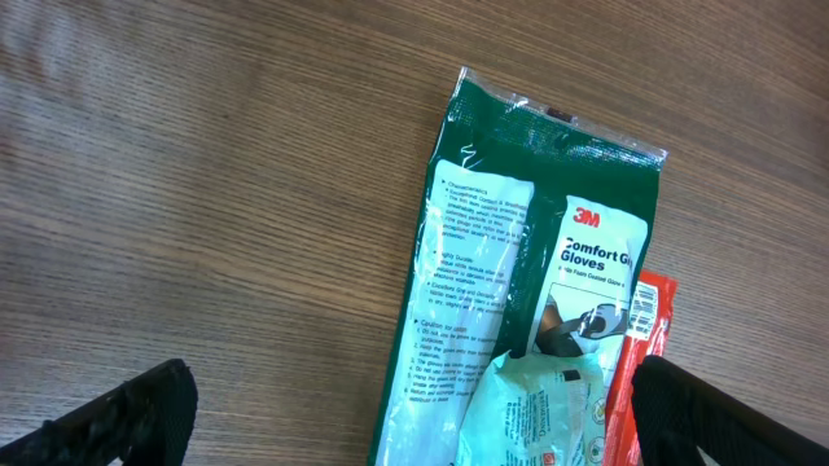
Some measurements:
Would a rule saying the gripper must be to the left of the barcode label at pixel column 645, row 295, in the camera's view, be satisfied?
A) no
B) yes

B) yes

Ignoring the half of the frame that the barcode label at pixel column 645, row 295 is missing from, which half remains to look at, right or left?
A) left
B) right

B) right

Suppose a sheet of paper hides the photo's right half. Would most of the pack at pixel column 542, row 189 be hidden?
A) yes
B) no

A) yes

